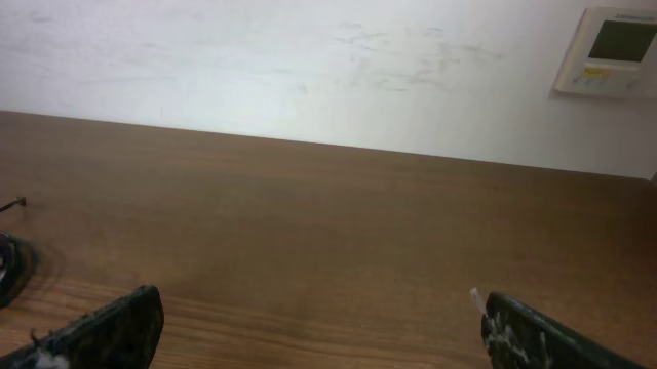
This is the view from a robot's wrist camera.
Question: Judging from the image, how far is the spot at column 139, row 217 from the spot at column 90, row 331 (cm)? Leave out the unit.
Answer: 37.0

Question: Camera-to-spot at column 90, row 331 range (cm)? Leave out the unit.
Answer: 6.7

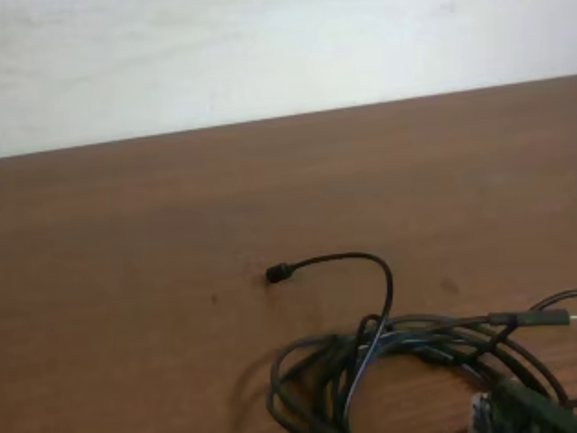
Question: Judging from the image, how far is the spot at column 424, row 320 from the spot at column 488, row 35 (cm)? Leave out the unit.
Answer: 44.2

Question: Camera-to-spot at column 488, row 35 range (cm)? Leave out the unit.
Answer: 69.4

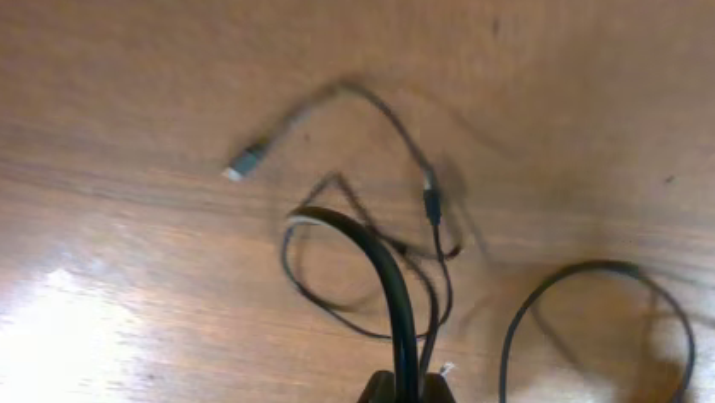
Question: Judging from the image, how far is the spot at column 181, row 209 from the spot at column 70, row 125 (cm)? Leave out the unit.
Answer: 8.0

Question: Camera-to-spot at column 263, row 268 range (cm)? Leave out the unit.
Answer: 35.6

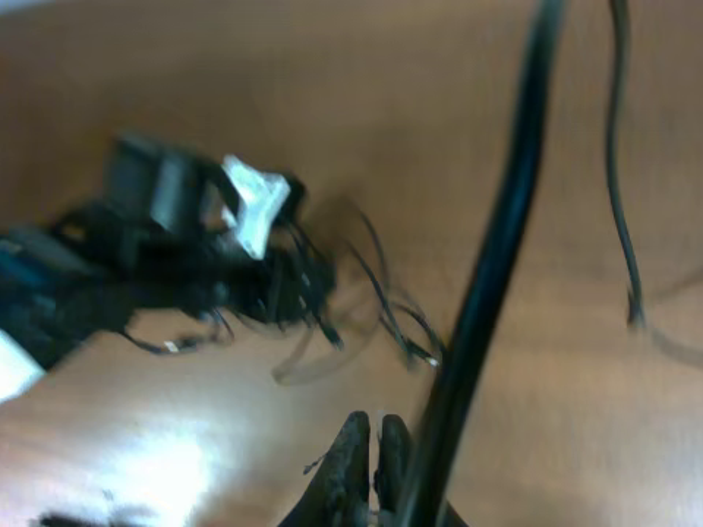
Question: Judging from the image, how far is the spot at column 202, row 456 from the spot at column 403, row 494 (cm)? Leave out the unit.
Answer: 55.7

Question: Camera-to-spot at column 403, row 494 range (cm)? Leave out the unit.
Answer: 6.2

